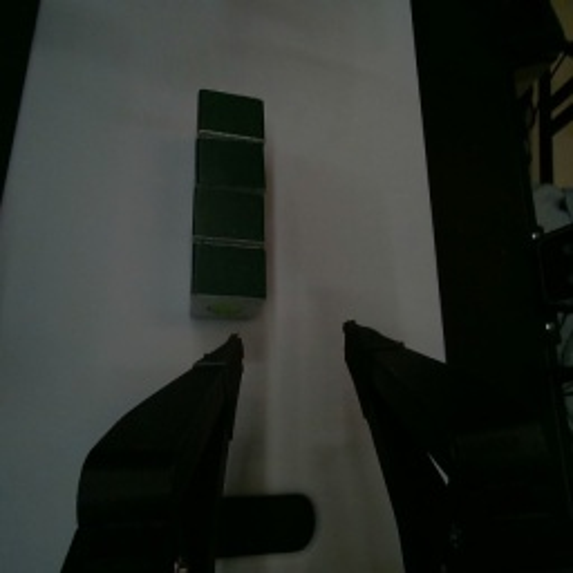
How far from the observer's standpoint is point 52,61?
194mm

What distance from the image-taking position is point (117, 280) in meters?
0.18

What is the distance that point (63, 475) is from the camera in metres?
0.16

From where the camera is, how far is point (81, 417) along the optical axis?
166mm

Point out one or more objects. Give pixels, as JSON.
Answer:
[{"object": "sushi roll", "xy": [227, 195]}]

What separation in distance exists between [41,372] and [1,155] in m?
0.09

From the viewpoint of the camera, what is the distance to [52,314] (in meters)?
0.17

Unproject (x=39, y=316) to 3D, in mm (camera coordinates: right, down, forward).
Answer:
(-120, 10, 168)

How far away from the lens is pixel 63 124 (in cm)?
18.9

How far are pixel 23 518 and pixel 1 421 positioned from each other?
34 mm

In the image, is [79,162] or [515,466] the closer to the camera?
[515,466]

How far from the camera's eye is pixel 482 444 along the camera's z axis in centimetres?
7.2

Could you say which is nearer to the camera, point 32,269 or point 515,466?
point 515,466

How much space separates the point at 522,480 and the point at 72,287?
19.0 centimetres

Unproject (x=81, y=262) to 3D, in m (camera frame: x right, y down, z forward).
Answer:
(-0.105, -0.010, 0.178)

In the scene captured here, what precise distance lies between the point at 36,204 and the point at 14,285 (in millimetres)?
33

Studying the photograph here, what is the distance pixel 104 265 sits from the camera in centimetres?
18.1
